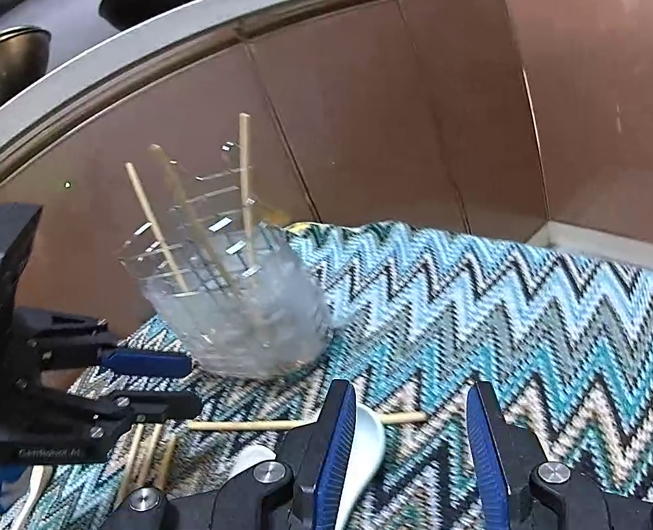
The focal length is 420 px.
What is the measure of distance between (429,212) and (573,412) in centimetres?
60.9

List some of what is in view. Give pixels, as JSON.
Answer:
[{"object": "clear jar", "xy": [244, 305]}]

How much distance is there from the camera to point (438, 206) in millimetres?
776

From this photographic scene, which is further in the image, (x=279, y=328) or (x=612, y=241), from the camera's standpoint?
(x=612, y=241)

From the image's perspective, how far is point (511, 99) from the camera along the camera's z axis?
818 mm

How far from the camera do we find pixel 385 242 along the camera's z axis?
0.43m

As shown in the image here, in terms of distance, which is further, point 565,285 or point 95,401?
point 565,285

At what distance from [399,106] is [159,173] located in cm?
40.6

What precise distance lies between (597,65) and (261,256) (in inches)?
31.11

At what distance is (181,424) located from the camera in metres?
0.32

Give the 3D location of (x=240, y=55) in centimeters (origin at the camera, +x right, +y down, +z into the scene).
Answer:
(-12.9, -28.3, 52.0)

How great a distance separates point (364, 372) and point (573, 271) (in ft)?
0.58

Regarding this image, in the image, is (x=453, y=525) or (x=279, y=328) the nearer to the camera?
(x=453, y=525)

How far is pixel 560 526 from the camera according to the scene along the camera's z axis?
2.15 inches

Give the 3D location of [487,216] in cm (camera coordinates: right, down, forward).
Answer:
(34.4, -10.9, 86.0)

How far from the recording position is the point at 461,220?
819 mm

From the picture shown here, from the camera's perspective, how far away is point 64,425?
0.548 ft

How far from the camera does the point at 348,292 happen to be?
0.39 meters
